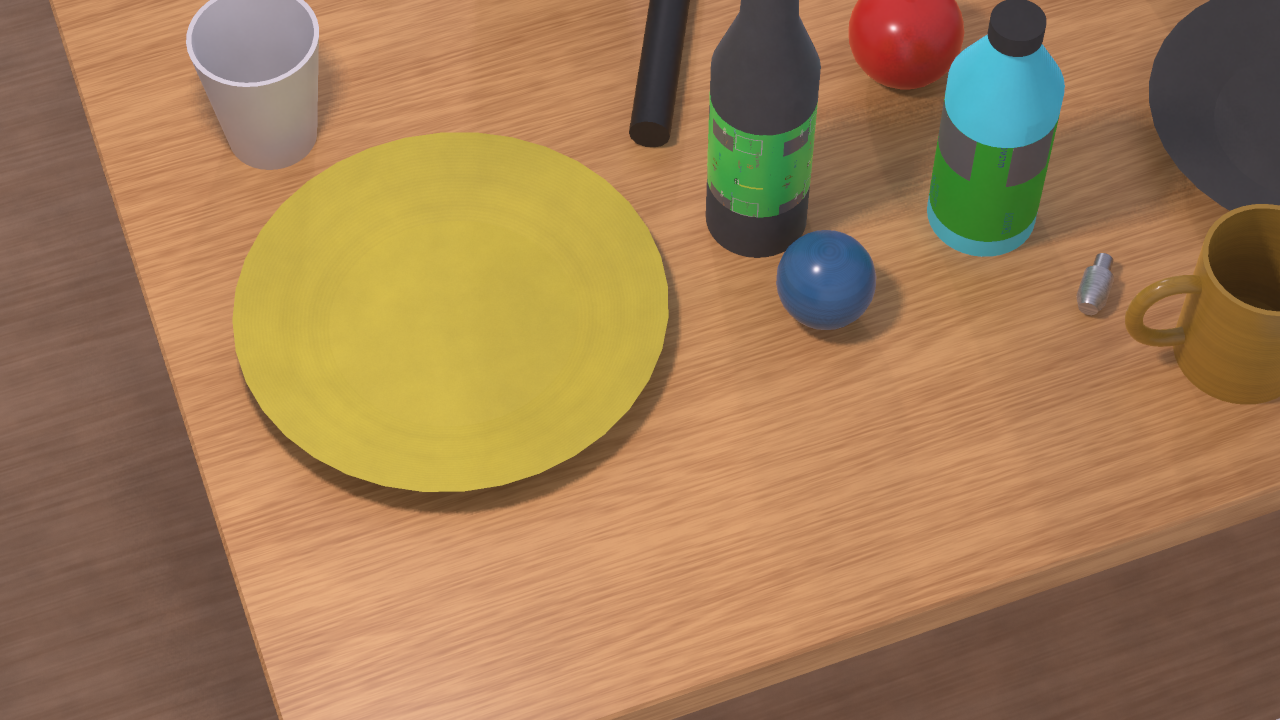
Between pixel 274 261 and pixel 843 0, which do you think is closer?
pixel 274 261

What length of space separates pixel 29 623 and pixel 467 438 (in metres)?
0.856

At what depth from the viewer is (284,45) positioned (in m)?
1.454

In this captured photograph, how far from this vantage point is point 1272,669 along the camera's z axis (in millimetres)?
2052

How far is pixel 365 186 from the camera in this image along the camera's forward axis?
1441 millimetres

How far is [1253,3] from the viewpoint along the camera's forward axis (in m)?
1.512

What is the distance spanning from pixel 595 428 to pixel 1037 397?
252mm

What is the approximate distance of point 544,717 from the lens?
1.271m

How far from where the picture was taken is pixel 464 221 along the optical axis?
1441mm

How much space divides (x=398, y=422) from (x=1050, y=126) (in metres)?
0.397

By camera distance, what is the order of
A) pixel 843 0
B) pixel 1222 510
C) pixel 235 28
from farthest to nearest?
pixel 843 0 > pixel 235 28 > pixel 1222 510

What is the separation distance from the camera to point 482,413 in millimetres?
1368

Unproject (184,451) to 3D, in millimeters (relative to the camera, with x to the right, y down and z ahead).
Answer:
(-405, 81, 2170)

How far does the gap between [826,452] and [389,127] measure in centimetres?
34.4

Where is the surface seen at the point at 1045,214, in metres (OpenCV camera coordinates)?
(0.240, -0.086, 1.448)

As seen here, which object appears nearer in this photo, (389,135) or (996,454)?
(996,454)

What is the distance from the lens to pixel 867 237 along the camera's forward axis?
143.9 cm
